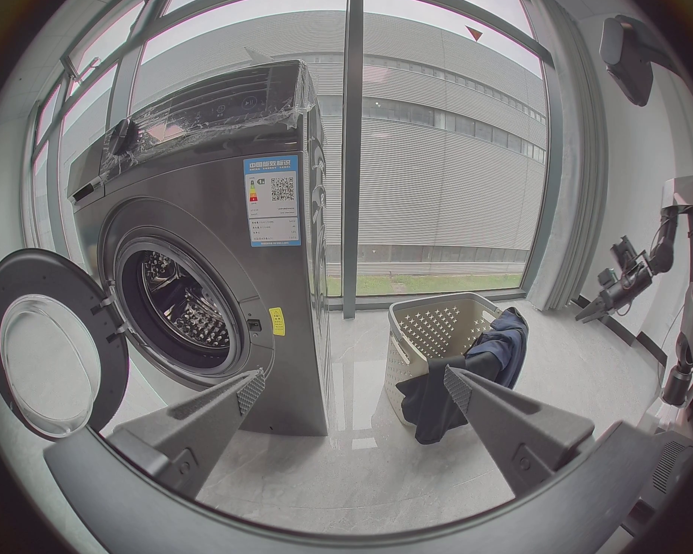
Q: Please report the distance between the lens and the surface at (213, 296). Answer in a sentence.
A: From where the picture was taken, the surface at (213, 296) is about 27.1 centimeters away.
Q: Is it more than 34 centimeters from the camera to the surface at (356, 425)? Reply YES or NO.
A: YES
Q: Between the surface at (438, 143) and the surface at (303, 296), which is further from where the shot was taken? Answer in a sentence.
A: When the surface at (303, 296) and the surface at (438, 143) are compared by camera distance, the farther is the surface at (438, 143).
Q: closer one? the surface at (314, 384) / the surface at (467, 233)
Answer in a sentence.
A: Looking at the surface at (314, 384) and the surface at (467, 233), the camera sits closer to the surface at (314, 384).
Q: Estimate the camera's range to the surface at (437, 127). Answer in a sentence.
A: From the viewpoint of this photo, the surface at (437, 127) is 80.8 centimeters away.
